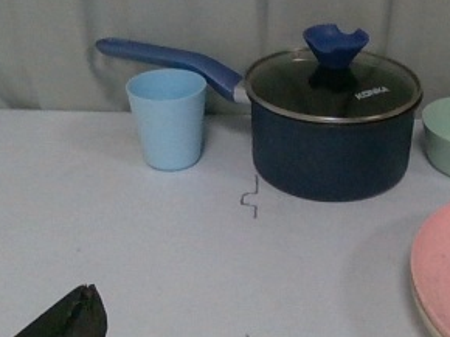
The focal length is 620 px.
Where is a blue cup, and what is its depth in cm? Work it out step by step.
Location: (165, 97)
Opposite edges: (166, 69), (166, 170)
Apparent size = 170 - 69 = 101 px
Real size ~ 10.4 cm
Distance from the camera = focal length * real size / apparent size = 620 * 10.4 / 101 = 63.8 cm
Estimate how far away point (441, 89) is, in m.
0.70
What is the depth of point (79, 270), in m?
0.49
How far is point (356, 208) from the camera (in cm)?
57.3
